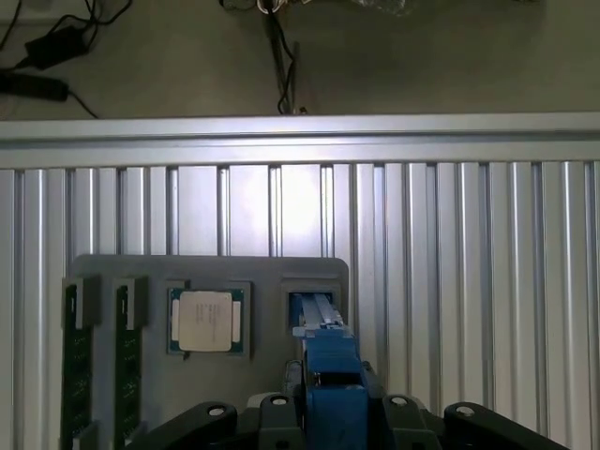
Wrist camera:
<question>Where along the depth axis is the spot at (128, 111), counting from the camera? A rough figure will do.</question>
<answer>roughly 114 cm</answer>
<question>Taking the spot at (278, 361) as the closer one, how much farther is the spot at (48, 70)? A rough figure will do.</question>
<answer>roughly 87 cm</answer>
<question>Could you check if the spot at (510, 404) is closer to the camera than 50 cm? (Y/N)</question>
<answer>Y</answer>
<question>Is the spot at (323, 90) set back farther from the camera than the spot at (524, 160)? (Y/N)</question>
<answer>Y</answer>
